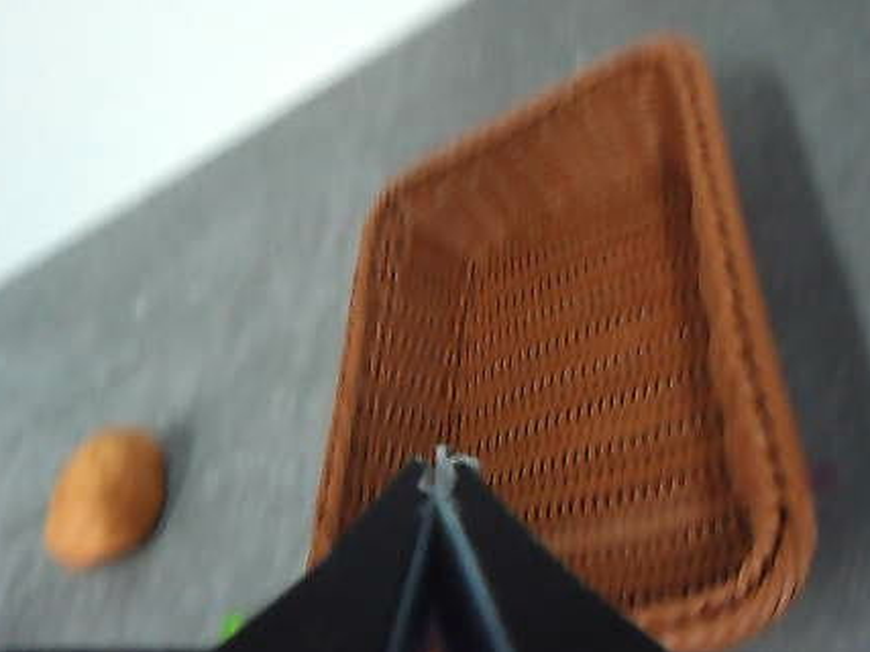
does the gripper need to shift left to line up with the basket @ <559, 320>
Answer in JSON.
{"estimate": false}
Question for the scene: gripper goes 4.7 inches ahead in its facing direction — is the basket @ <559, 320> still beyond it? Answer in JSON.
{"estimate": true}
